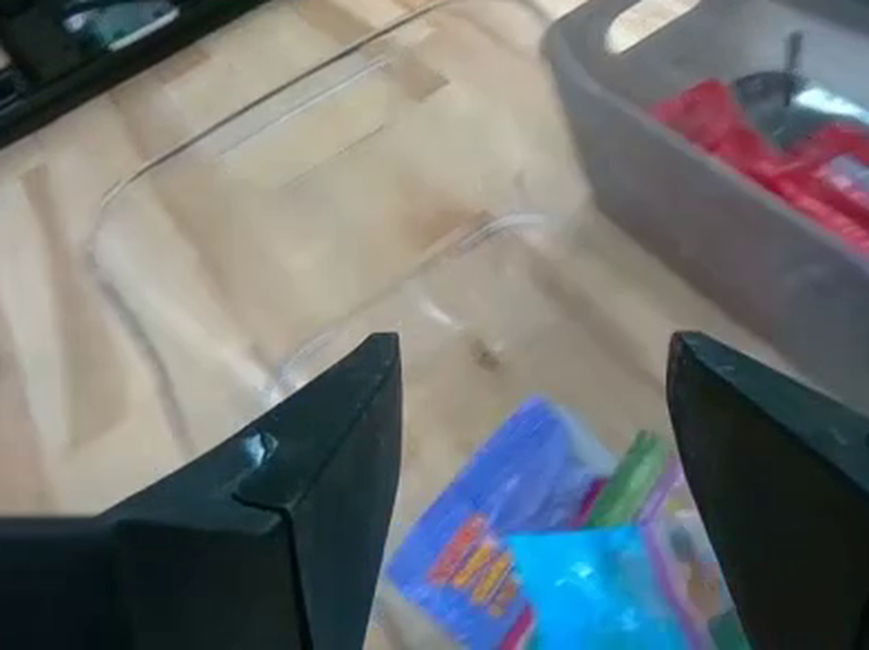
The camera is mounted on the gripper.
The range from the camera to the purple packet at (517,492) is 9.0 inches.
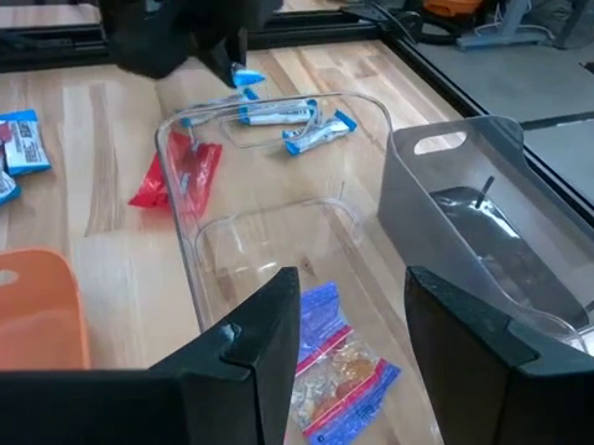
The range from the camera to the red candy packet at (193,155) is 15.6 inches.
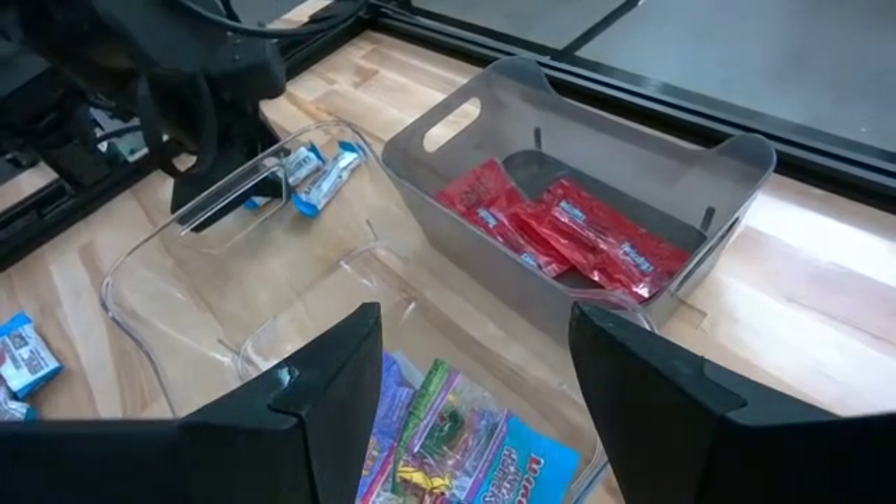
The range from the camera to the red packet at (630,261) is 11.3 inches.
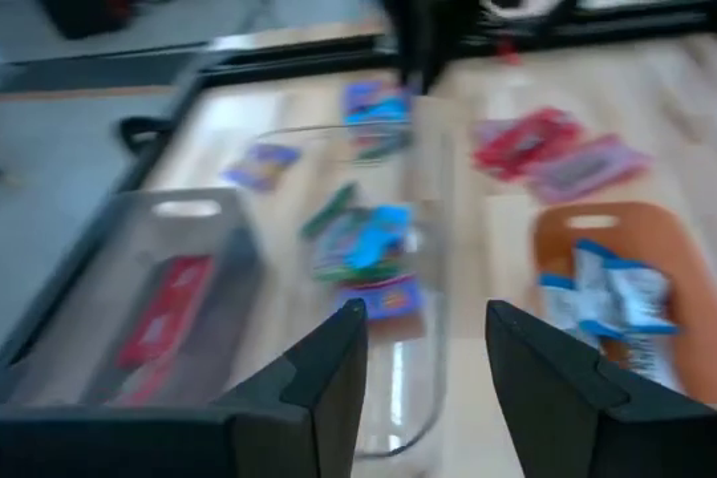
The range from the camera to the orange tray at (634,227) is 12.8 inches.
